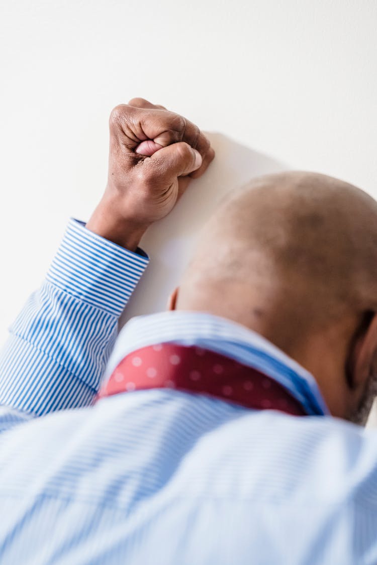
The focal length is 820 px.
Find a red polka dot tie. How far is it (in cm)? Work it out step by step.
Pixel: (200, 376)
Edge pixels: (118, 365), (300, 404)
Size in pixels = √((300 - 118)² + (404 - 365)²) = 186 px
Actual size ≈ 12.6 cm
Depth = focal length × actual size / size in pixels = 820 × 12.6 / 186 = 55.5 cm
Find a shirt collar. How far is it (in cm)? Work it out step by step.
Pixel: (221, 344)
Edge pixels: (128, 322), (314, 379)
Size in pixels = √((314 - 128)² + (379 - 322)²) = 195 px
Actual size ≈ 13.2 cm
Depth = focal length × actual size / size in pixels = 820 × 13.2 / 195 = 55.5 cm
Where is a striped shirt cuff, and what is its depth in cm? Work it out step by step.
Pixel: (96, 269)
Edge pixels: (59, 248), (133, 289)
Size in pixels = √((133 - 59)² + (289 - 248)²) = 85 px
Actual size ≈ 8.6 cm
Depth = focal length × actual size / size in pixels = 820 × 8.6 / 85 = 83.0 cm
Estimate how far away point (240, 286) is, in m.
0.574
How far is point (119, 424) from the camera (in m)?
0.541
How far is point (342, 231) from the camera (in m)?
0.586
